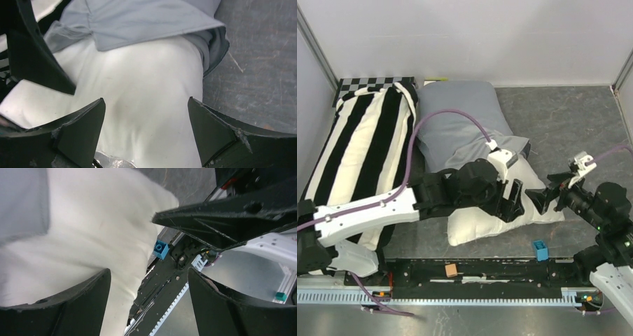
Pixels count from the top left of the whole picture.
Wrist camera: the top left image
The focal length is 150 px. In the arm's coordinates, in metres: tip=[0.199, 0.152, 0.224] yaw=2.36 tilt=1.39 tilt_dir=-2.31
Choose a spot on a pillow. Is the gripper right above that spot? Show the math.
Pillow: at (140, 101)
Where the gripper would land: (153, 113)
Error right in the picture ~ -0.016 m
Error up in the picture ~ 0.015 m
Picture right, in the arm's axes = (cos(yaw), sin(yaw)) = (cos(2.36), sin(2.36)) = (-0.710, 0.704)
Picture up, in the arm's axes = (-sin(yaw), cos(yaw)) = (-0.704, -0.710)
Move = error right * picture right + error up * picture up = -0.016 * (-0.710, 0.704) + 0.015 * (-0.704, -0.710) = (0.001, -0.022) m
Goal = tip + move = (0.199, 0.152) + (0.001, -0.022) = (0.200, 0.130) m
Distance to move = sqrt(0.001**2 + (-0.022)**2) = 0.022 m
Lined up (within 0.02 m)? 0.022 >= 0.02, so no
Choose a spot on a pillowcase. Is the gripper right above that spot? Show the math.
Pillowcase: at (150, 21)
Where the gripper would land: (153, 113)
Error right in the picture ~ 0.003 m
Error up in the picture ~ 0.130 m
Picture right, in the arm's axes = (cos(yaw), sin(yaw)) = (cos(2.36), sin(2.36)) = (-0.710, 0.704)
Picture up, in the arm's axes = (-sin(yaw), cos(yaw)) = (-0.704, -0.710)
Move = error right * picture right + error up * picture up = 0.003 * (-0.710, 0.704) + 0.130 * (-0.704, -0.710) = (-0.094, -0.090) m
Goal = tip + move = (0.199, 0.152) + (-0.094, -0.090) = (0.105, 0.062) m
Distance to move = sqrt((-0.094)**2 + (-0.090)**2) = 0.130 m
Lined up (within 0.02 m)? 0.130 >= 0.02, so no
